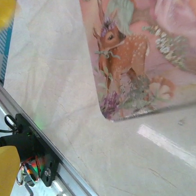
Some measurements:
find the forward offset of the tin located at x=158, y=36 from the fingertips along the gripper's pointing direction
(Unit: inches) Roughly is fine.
2in.
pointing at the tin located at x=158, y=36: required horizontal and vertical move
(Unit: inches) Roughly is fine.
Right: 1in, up: 2in.
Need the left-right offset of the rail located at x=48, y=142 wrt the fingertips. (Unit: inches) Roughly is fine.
Left: 5in.
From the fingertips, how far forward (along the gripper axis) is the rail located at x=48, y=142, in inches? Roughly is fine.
8in.
